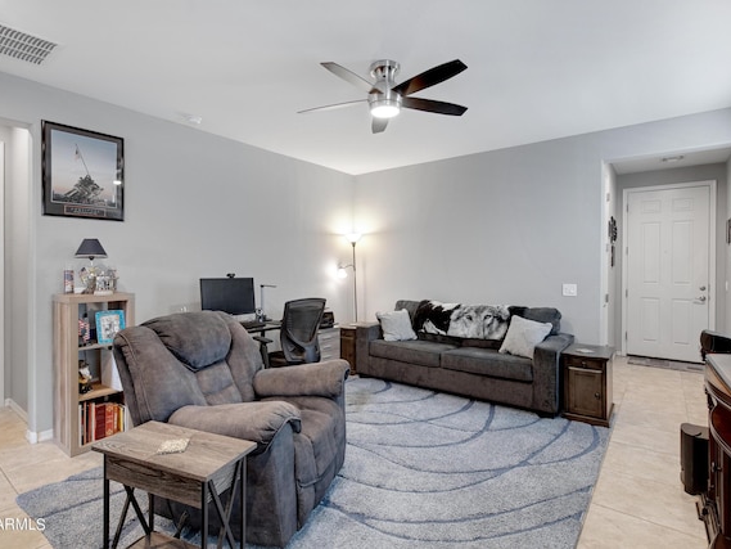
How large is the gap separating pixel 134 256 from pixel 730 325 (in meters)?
6.25

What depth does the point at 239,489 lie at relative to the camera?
176cm

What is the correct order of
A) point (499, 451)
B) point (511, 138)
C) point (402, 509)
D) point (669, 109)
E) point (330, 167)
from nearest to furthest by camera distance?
point (402, 509), point (499, 451), point (669, 109), point (511, 138), point (330, 167)

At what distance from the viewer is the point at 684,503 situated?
2.21 meters

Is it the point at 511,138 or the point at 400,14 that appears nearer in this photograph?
the point at 400,14

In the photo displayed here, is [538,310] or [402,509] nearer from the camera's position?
[402,509]

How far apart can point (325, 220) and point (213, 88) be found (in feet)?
8.65

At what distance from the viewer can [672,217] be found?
527cm

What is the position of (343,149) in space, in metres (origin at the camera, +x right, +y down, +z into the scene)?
(-0.26, -1.48, 4.70)

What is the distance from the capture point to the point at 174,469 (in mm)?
1408

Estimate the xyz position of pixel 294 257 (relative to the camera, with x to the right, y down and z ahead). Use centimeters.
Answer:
(-91, -22, 510)

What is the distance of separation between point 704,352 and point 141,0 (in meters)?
3.54

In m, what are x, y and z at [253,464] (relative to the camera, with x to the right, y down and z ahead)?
(-0.49, 0.84, 1.74)

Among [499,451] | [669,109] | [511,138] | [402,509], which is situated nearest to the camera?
[402,509]

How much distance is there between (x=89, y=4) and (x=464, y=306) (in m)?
4.05

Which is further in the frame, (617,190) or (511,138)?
(617,190)

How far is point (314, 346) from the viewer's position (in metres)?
3.99

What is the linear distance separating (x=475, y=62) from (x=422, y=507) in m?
2.81

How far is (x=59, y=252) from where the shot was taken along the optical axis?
10.2ft

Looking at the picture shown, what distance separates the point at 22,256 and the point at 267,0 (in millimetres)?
3039

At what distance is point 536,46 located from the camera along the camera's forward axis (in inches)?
99.0

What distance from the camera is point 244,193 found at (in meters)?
4.48

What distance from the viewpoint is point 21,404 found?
142 inches
